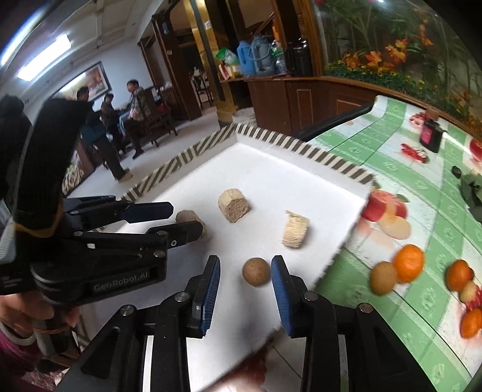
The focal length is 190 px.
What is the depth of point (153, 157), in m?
2.33
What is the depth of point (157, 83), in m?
3.23
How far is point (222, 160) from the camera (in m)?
0.27
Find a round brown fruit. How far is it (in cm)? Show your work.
Position in the image: (256, 271)
Opposite edges: (256, 257), (256, 287)
Apparent size = 287 − 257 = 30 px
Real size ≈ 2.4 cm
Depth = focal length × real size ÷ apparent size = 190 × 2.4 ÷ 30 = 15.2 cm
